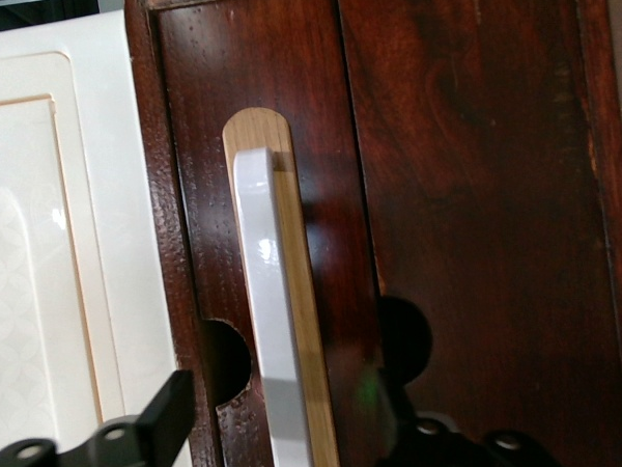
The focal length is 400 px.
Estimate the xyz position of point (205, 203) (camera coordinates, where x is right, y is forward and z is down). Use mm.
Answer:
(-47, 179, -13)

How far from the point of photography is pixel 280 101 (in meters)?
0.173

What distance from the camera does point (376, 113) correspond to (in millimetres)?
170

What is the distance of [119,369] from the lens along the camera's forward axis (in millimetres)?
188

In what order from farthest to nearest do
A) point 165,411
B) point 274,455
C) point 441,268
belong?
point 441,268, point 274,455, point 165,411

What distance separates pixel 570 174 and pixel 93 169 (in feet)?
0.684

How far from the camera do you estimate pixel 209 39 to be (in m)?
0.174

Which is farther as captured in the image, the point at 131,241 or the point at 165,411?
the point at 131,241

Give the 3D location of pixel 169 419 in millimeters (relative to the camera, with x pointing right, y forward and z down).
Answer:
(-45, 127, 59)

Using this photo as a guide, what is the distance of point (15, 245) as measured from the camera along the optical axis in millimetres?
189

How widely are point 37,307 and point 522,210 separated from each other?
0.738 feet

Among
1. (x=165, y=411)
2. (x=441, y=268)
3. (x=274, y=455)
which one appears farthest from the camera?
(x=441, y=268)

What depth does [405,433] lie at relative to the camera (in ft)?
0.353

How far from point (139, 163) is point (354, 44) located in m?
0.108

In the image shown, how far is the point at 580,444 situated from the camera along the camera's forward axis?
17.3 cm

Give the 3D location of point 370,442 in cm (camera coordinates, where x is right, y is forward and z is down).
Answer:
(2.7, 17.9, 9.3)

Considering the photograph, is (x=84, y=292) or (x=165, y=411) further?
(x=84, y=292)

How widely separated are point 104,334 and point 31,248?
53 mm

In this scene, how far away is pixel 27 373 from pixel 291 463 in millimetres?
137

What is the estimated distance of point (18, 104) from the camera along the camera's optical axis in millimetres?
184

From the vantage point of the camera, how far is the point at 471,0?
0.539 ft

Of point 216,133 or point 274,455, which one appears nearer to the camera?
point 274,455
